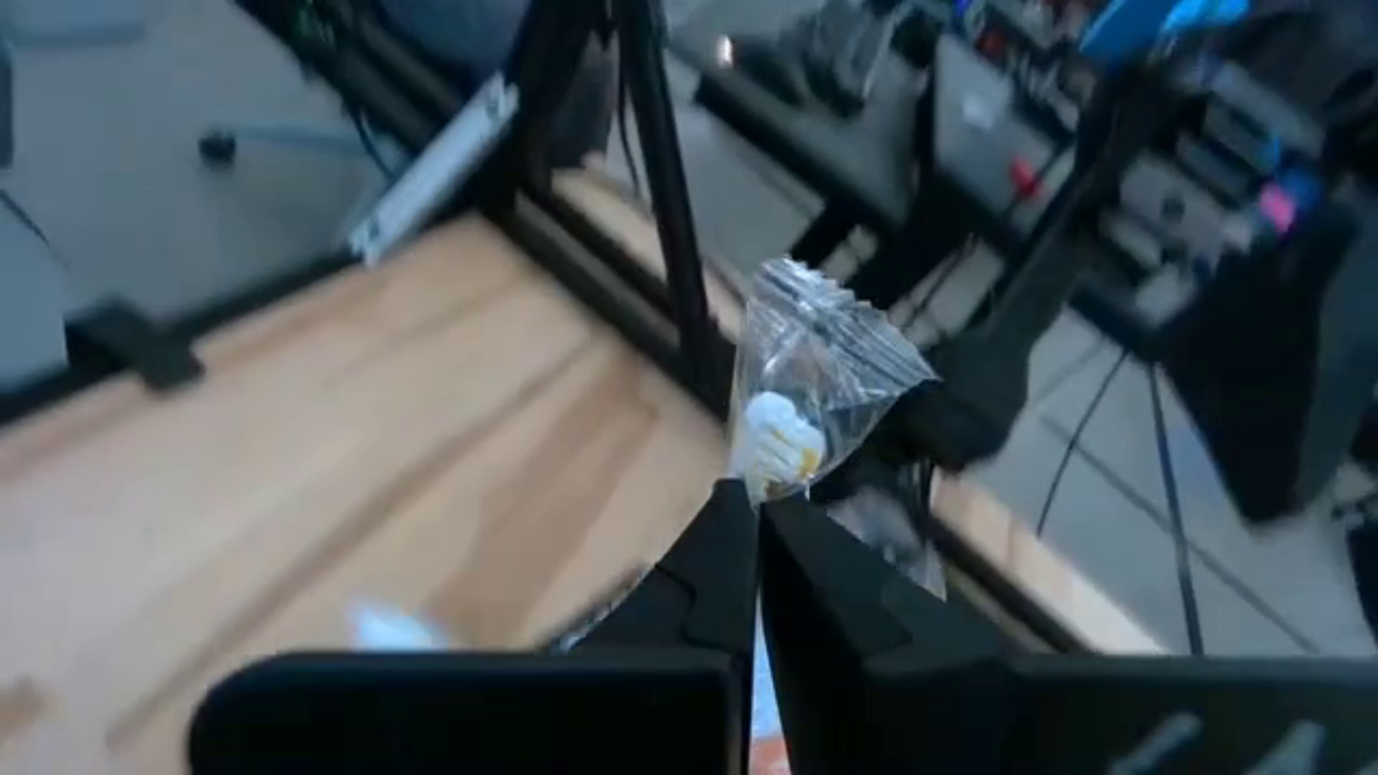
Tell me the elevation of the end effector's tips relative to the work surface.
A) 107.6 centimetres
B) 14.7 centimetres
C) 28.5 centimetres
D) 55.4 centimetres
C
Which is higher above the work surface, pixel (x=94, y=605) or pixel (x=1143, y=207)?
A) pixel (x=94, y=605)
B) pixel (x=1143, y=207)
B
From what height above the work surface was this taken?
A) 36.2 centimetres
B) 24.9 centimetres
A
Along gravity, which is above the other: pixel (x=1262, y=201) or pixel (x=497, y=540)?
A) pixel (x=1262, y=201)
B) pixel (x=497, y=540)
A
